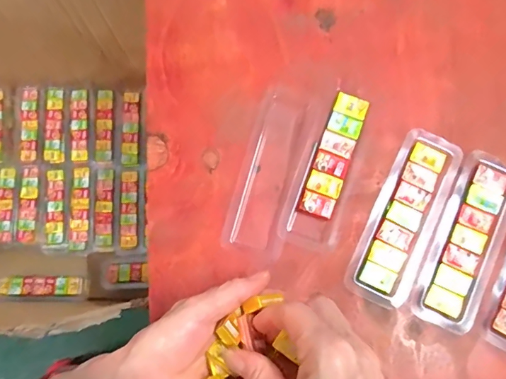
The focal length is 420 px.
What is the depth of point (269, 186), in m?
0.325
